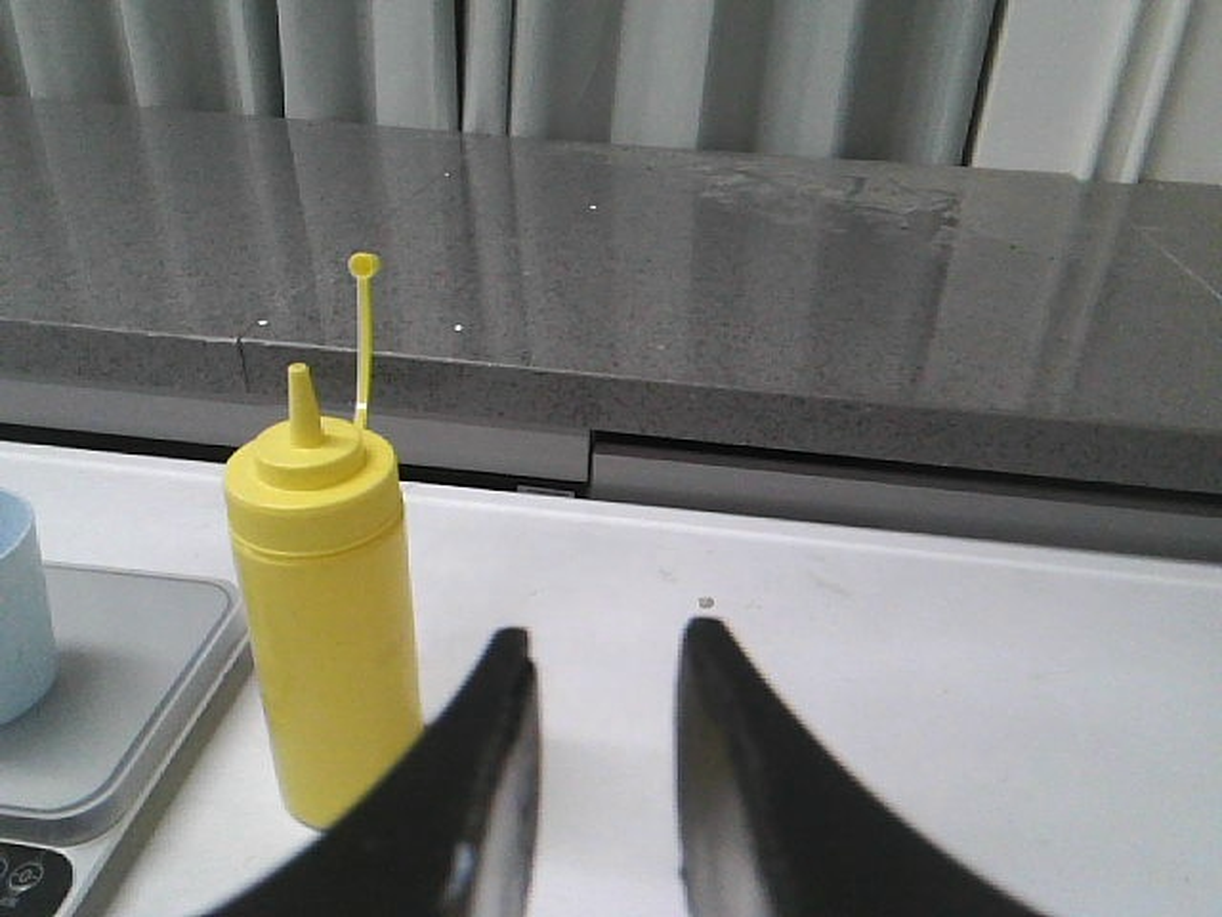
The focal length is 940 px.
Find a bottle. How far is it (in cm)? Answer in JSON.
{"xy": [312, 486], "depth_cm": 32.6}
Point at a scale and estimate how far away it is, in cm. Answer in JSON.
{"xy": [149, 644], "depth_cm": 43.8}
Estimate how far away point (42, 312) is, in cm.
61.5
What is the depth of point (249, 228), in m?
0.775
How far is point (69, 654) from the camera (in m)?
0.430
